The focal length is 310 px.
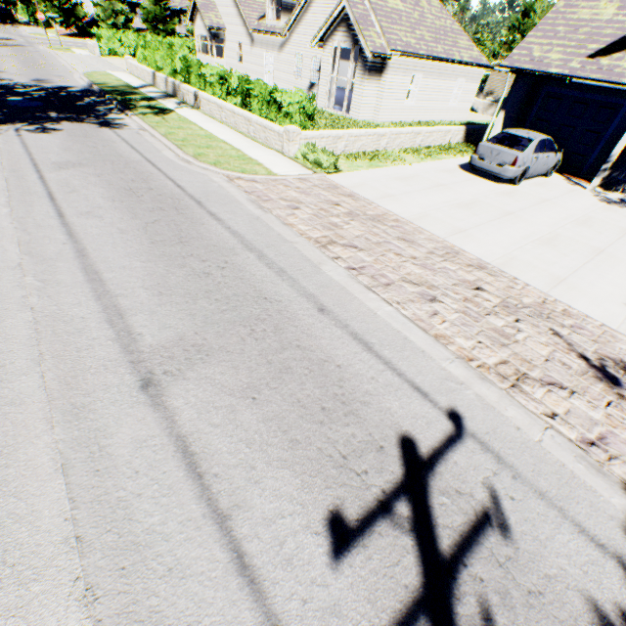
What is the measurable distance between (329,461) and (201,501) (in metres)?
1.27

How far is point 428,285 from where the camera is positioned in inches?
234

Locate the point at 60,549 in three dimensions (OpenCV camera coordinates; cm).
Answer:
(-202, 189, 250)

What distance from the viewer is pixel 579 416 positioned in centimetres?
406

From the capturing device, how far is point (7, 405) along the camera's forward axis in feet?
10.9

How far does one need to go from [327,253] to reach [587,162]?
1562cm

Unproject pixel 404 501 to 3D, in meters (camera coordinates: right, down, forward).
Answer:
(0.89, 1.84, 3.06)

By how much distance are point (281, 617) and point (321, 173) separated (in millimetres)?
10454

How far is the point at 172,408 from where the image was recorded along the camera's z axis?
352 centimetres

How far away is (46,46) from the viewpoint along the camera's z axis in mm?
28703

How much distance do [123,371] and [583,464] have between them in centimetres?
549

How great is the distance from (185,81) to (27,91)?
7214 mm

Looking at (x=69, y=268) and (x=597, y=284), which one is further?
(x=597, y=284)

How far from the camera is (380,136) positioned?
1333 cm

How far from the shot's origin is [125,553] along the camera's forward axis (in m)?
2.53

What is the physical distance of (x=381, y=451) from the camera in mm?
3412

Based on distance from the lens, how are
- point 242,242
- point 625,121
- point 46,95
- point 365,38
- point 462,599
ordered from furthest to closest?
point 365,38
point 46,95
point 625,121
point 242,242
point 462,599

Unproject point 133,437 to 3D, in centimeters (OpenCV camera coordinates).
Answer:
(-185, 129, 323)

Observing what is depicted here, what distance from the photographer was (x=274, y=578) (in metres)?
2.52

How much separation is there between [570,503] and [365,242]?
5.36 meters

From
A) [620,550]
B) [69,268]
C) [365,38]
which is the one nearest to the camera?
[620,550]

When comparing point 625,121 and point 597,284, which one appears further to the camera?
point 625,121
